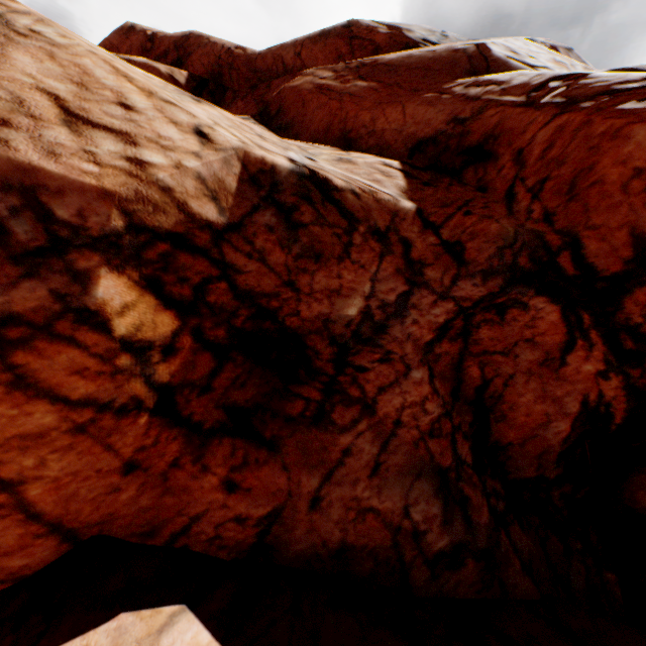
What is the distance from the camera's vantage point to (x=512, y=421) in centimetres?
532

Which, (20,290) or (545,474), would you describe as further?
(545,474)

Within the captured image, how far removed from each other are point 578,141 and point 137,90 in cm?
671

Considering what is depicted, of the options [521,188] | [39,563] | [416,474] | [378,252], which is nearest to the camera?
[39,563]

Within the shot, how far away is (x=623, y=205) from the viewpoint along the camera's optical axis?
4863mm

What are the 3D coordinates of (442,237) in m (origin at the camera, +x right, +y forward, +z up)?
(2.13, 5.75, 1.52)

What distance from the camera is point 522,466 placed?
551 cm

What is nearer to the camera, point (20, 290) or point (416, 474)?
point (20, 290)

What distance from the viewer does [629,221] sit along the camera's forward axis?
16.0 feet

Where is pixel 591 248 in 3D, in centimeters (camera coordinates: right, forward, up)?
(432, 519, 119)

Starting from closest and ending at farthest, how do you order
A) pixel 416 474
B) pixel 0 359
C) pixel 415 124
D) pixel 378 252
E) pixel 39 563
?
1. pixel 0 359
2. pixel 39 563
3. pixel 416 474
4. pixel 378 252
5. pixel 415 124

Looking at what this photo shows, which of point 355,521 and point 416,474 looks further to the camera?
point 416,474

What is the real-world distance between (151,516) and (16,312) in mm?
2657

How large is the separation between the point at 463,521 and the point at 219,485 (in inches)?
134

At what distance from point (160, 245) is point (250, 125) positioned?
3.58 meters

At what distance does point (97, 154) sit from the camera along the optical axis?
11.0 feet

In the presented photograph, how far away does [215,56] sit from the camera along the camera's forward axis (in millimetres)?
14242

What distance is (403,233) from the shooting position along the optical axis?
552cm

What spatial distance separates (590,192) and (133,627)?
26.3 ft

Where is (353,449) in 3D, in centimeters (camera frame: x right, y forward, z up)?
(42, 445, -174)

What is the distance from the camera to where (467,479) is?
4832 mm

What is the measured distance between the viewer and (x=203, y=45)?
1456 centimetres

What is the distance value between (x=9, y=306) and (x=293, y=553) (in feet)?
13.5
